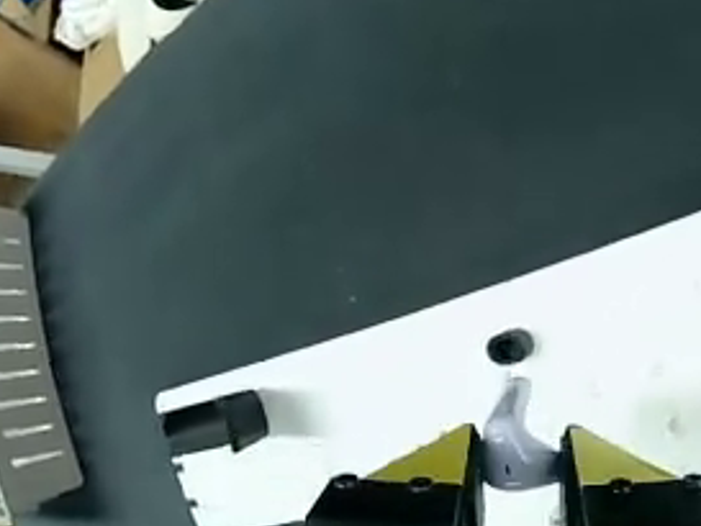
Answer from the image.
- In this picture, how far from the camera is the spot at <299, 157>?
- 22.2 centimeters
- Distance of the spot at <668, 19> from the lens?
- 13.8 centimeters
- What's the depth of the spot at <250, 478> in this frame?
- 23.5 centimeters
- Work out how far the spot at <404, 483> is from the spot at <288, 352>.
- 13.8 centimeters
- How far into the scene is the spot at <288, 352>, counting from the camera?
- 22.7 centimeters
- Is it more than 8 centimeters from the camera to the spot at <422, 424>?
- yes
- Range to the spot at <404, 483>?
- 9.3 centimeters
